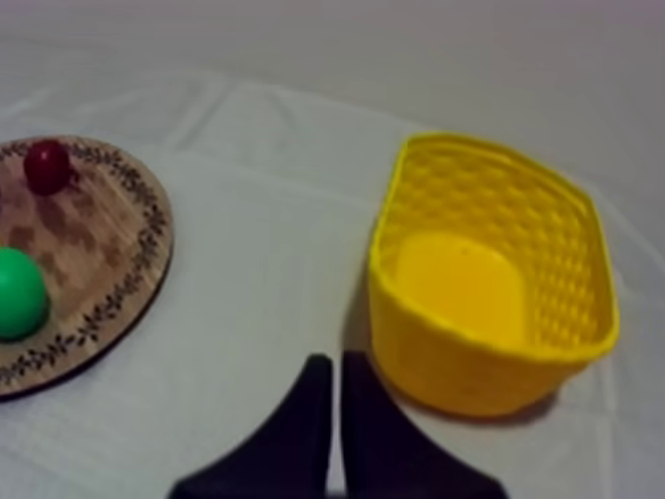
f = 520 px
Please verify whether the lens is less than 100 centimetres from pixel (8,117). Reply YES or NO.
YES

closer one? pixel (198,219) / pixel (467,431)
Pixel (467,431)

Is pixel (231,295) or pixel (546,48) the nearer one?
Pixel (231,295)

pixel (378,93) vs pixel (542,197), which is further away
Pixel (378,93)

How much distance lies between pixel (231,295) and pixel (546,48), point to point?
44 centimetres

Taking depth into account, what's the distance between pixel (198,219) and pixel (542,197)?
30 centimetres

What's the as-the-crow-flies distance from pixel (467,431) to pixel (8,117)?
58 centimetres

